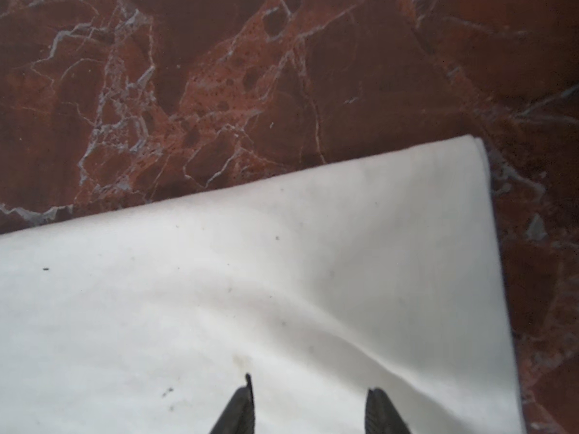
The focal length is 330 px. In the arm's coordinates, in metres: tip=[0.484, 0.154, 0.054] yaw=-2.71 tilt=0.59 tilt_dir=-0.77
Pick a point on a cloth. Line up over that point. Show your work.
Cloth: at (59, 350)
Going straight down, the gripper lands at: (323, 359)
Gap right in the picture ≈ -0.129 m
Gap up in the picture ≈ -0.005 m (as if seen from straight overhead; perspective puts the point's pixel above the landing spot)
Picture right, in the arm's axes = (cos(yaw), sin(yaw)) = (cos(-2.71), sin(-2.71)) = (-0.908, -0.418)
Picture up, in the arm's axes = (-sin(yaw), cos(yaw)) = (0.418, -0.908)
Move = gap right × picture right + gap up × picture up = -0.129 × (-0.908, -0.418) + (-0.005) × (0.418, -0.908) = (0.115, 0.058) m
Goal = tip + move = (0.484, 0.154) + (0.115, 0.058) = (0.599, 0.212) m
Length of the move = √(0.115² + 0.058²) = 0.129 m
Lined up to begin with (within 0.02 m)? 0.129 ≥ 0.02, so no
